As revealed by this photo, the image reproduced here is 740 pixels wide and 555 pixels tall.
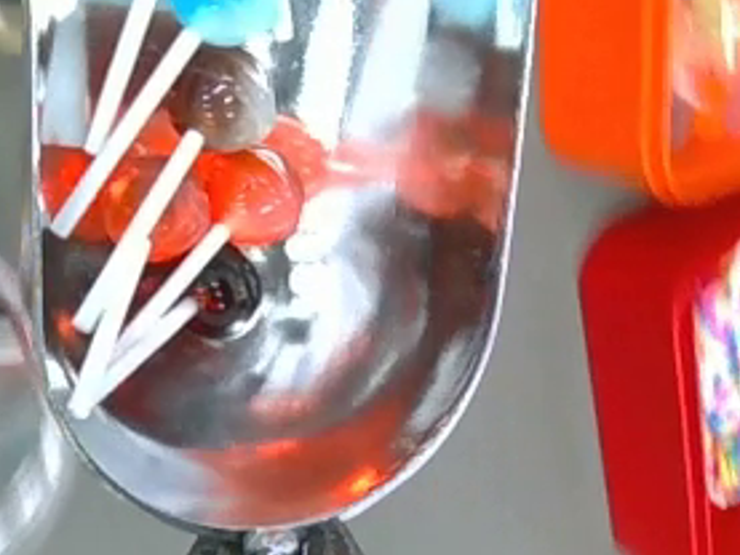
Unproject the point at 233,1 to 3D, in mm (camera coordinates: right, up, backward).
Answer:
(-14, 29, -112)

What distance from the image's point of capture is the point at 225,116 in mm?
116

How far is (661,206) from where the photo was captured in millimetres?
441

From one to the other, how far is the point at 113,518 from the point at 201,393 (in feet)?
0.800

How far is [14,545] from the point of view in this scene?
33.2cm

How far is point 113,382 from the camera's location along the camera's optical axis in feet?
0.390

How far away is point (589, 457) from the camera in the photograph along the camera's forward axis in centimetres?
47.4

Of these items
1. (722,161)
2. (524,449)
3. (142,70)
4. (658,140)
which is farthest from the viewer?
(524,449)

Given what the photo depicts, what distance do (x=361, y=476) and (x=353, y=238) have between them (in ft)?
0.094

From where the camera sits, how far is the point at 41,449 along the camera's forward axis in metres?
0.328

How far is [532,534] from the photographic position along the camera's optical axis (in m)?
0.469

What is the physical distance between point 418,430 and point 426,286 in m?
0.018

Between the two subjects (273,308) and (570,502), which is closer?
(273,308)

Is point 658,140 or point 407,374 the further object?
point 658,140

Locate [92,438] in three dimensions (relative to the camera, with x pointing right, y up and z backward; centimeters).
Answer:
(-3.2, -1.9, -11.8)

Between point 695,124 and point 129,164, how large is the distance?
0.354m

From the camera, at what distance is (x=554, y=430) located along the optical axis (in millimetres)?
456

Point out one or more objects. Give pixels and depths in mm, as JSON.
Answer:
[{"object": "metal scoop", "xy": [271, 289], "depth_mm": 126}]
